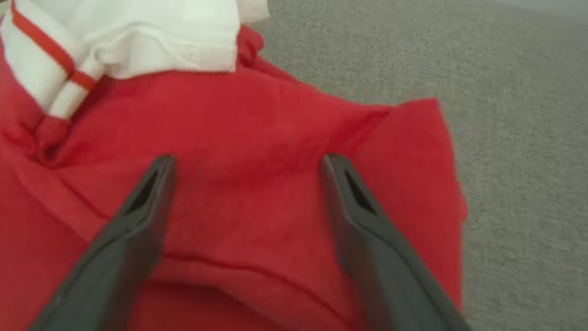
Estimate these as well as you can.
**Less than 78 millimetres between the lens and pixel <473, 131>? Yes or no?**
No

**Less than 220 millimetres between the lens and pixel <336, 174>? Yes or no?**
Yes

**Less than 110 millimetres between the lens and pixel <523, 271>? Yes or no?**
No

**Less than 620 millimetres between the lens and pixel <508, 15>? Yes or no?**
Yes

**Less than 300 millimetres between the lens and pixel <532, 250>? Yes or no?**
Yes

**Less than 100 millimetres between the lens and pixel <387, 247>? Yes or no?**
Yes

